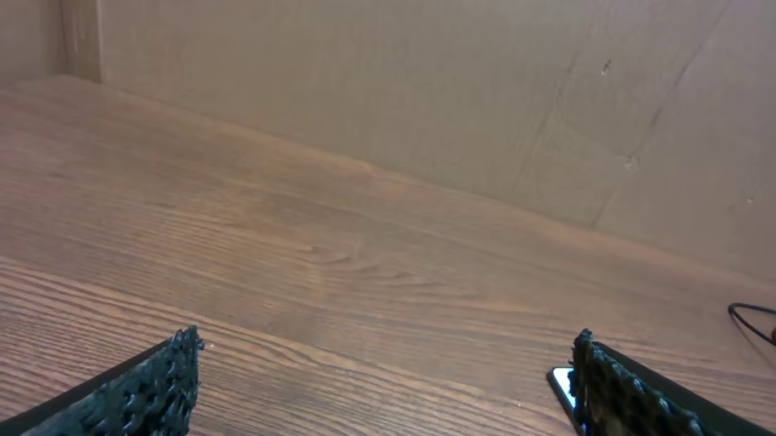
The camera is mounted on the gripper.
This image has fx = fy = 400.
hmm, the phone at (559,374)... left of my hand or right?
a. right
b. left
a. right
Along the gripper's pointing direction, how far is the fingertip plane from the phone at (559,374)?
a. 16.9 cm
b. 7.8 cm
a. 16.9 cm
